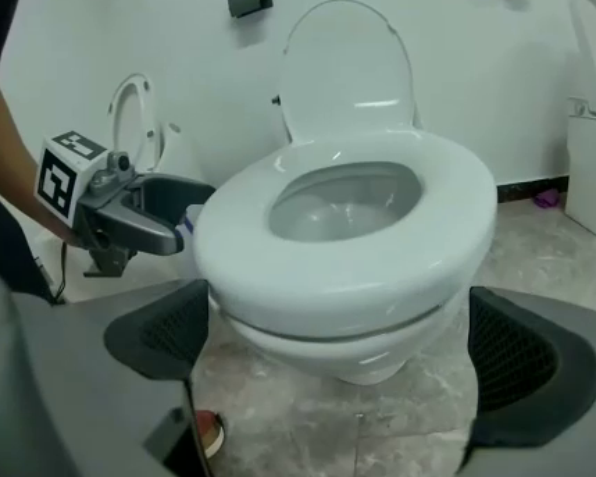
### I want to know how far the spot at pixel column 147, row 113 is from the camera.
591 mm.

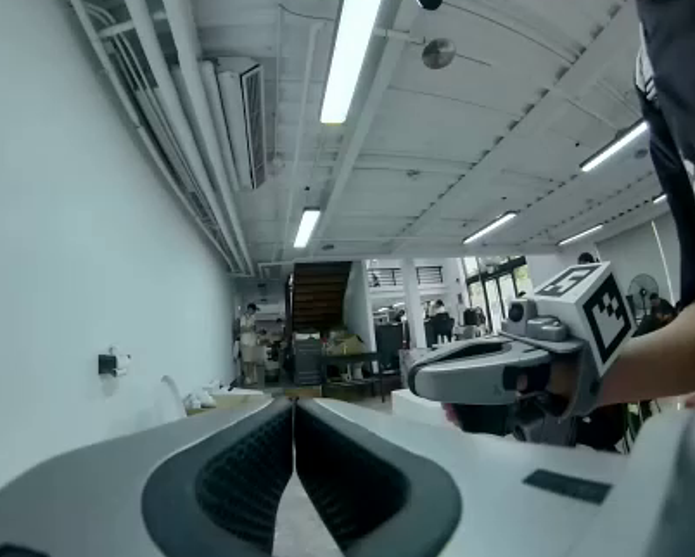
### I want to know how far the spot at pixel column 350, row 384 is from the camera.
4676 mm.

